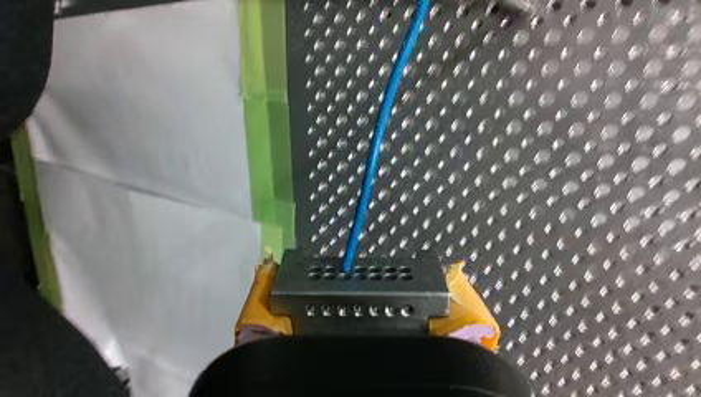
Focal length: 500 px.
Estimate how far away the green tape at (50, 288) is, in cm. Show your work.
Actual size ≈ 25.3 cm
Edge pixels: (17, 130), (52, 304)
Size in the image = √((52 − 17)² + (304 − 130)²) = 177 px
Depth = focal length × actual size ÷ size in the image = 500 × 25.3 ÷ 177 = 71.5 cm
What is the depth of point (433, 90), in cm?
37.4
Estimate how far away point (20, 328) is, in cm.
68.4
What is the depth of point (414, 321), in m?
0.12
